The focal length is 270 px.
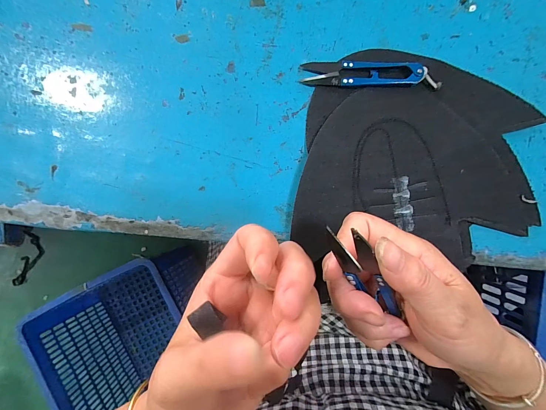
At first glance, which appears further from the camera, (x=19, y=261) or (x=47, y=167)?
(x=19, y=261)

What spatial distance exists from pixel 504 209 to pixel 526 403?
147 mm

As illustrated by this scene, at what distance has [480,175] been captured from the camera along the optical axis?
0.775 ft

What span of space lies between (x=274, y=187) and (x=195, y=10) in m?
0.18

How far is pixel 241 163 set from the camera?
0.835 feet

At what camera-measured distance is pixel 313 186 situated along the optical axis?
23.7 centimetres

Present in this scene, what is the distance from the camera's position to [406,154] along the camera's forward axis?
241 mm

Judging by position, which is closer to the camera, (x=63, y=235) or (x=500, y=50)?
(x=500, y=50)

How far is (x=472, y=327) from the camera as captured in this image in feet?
0.46

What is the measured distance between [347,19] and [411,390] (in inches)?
13.54

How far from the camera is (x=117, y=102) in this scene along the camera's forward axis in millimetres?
259

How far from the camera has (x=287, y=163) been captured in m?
0.25

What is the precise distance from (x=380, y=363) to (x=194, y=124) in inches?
11.22

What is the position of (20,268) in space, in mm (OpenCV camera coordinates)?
(-969, 242, 1032)

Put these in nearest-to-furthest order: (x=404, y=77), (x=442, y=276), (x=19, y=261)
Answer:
(x=442, y=276), (x=404, y=77), (x=19, y=261)

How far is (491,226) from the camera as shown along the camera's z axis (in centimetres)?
24.5

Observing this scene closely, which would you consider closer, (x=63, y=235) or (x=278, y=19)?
(x=278, y=19)

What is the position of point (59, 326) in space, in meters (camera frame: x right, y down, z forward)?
(-0.642, 0.366, 0.810)

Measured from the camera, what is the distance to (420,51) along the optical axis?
25.0 cm

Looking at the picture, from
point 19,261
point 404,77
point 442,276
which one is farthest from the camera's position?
point 19,261

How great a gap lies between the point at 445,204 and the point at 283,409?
8.41 inches

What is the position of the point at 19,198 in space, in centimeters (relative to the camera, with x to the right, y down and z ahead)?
(-24.6, -0.6, 26.1)

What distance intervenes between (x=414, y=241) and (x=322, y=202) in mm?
92
